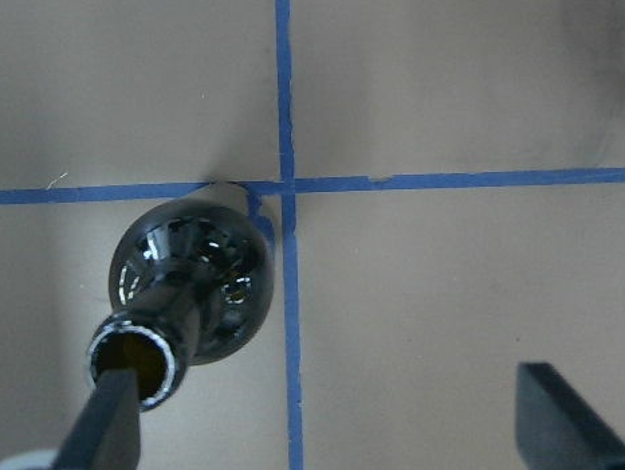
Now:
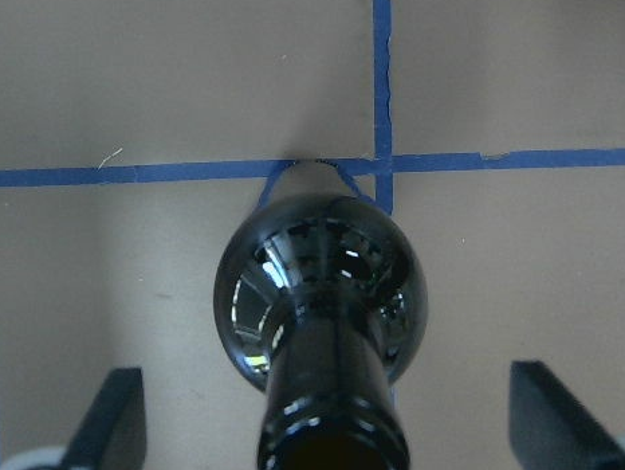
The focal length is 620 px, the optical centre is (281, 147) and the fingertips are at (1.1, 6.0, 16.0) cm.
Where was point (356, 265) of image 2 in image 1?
[214, 253]
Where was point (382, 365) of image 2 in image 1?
[204, 322]
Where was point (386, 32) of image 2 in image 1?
[288, 76]
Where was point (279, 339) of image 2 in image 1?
[137, 296]
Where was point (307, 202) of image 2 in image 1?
[190, 205]
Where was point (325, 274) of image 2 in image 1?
[187, 255]
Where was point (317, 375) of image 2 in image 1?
[149, 307]
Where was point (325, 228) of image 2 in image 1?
[197, 225]
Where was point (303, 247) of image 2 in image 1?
[176, 237]
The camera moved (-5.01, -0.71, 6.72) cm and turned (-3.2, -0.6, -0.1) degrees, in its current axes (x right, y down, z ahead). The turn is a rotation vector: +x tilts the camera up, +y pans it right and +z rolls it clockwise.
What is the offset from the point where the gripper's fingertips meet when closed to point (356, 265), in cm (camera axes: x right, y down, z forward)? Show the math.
Same point in image 1: (214, 253)
Lens distortion: small
Without the rotation = (214, 253) rotated by (3.2, 0.6, 0.1) degrees = (221, 217)
Shift in x = 221 − 356 = -135 px
Pixels from centre = 221 − 281 = -60 px
Depth = (focal length × move right − pixels from centre × move ahead) ÷ shift = (620 × (-5.01) − (-60) × 6.72) ÷ (-135) = (-3106.2 − (-403.2)) ÷ (-135) = -2703 ÷ (-135) = 20.0 cm
Right of the camera = (x − centre x) × depth ÷ focal length = (356 − 281) × 20.0 ÷ 620 = 2.4 cm
Down from the camera = (y − centre y) × depth ÷ focal length = (265 − 147) × 20.0 ÷ 620 = 3.8 cm
From the fingertips = (right, down, depth) − fingertips = (2.4, 3.8, 20.0) − (1.1, 6.0, 16.0) = (1.3, -2.2, 4.0) cm
Would closing now pinch that exact spot? no
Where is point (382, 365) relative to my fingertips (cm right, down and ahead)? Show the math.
Same point in image 1: (204, 322)
Lens distortion: small
Without the rotation = (204, 322) rotated by (3.2, 0.6, 0.1) degrees = (211, 285)
Shift in x = 211 − 382 = -171 px
Pixels from centre = 211 − 281 = -70 px
Depth = (focal length × move right − pixels from centre × move ahead) ÷ shift = (620 × (-5.01) − (-70) × 6.72) ÷ (-171) = (-3106.2 − (-470.4)) ÷ (-171) = -2635.8 ÷ (-171) = 15.4 cm
Right of the camera = (x − centre x) × depth ÷ focal length = (382 − 281) × 15.4 ÷ 620 = 2.5 cm
Down from the camera = (y − centre y) × depth ÷ focal length = (365 − 147) × 15.4 ÷ 620 = 5.4 cm
From the fingertips = (right, down, depth) − fingertips = (2.5, 5.4, 15.4) − (1.1, 6.0, 16.0) = (1.4, -0.6, -0.6) cm
Would closing now pinch that exact spot? yes
